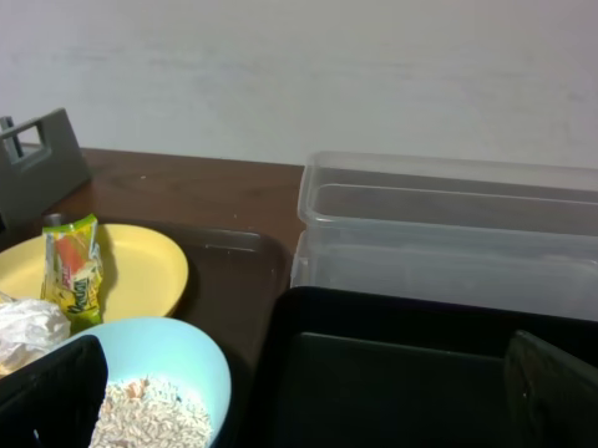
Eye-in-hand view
Prompt: If a spotlight crossed the photo starting at the left edge, would it light the tissue seen at (x=14, y=330) after or before lighting the centre?
Response: before

Prompt: If a spotlight crossed the photo starting at the left edge, would it light the tissue seen at (x=14, y=330) after or before lighting the centre?
Response: before

Prompt: If you covered the right half of this photo with your hand, would most of the light blue bowl seen at (x=155, y=346) still be visible?
Response: yes

